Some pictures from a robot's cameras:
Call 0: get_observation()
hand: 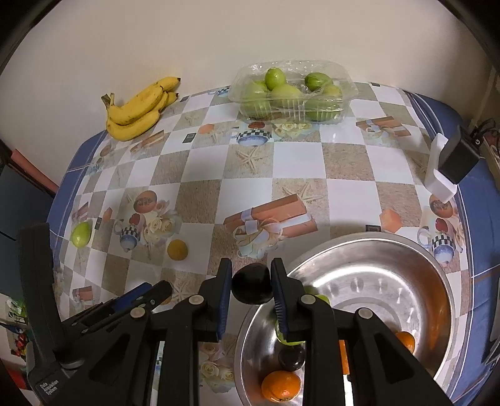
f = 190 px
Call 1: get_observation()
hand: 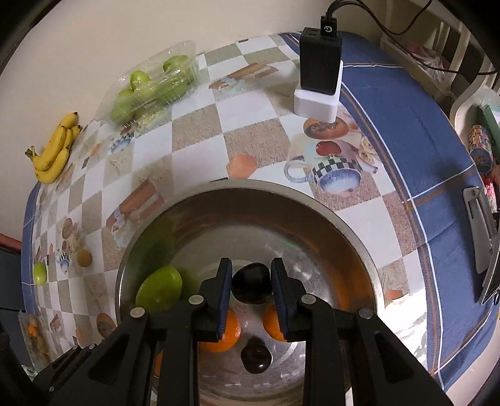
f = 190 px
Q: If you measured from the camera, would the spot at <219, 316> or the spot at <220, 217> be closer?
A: the spot at <219, 316>
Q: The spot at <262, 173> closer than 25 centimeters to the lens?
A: yes
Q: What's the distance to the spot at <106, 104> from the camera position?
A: 22.7 centimeters
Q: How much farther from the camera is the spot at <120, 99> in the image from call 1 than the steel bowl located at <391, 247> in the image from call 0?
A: 8.7 centimeters
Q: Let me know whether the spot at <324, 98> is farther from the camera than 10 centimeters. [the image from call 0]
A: yes
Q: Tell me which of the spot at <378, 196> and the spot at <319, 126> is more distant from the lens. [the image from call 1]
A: the spot at <319, 126>
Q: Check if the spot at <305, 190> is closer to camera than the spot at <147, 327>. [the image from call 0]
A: no
